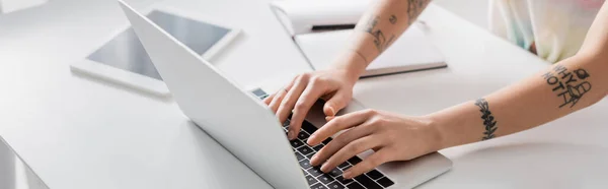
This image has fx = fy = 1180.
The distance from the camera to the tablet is 5.1 ft.
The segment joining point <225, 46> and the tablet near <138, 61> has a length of 0.4 ft.
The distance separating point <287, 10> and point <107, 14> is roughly 0.9 ft.
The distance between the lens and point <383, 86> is 5.1 ft.
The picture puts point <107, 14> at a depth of 5.6 ft.
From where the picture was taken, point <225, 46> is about 5.4 ft away.
